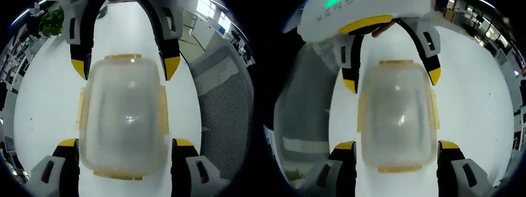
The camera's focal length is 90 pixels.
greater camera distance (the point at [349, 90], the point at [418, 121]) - The point at [349, 90]
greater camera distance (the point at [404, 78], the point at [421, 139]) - The point at [404, 78]
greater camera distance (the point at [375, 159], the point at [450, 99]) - The point at [450, 99]
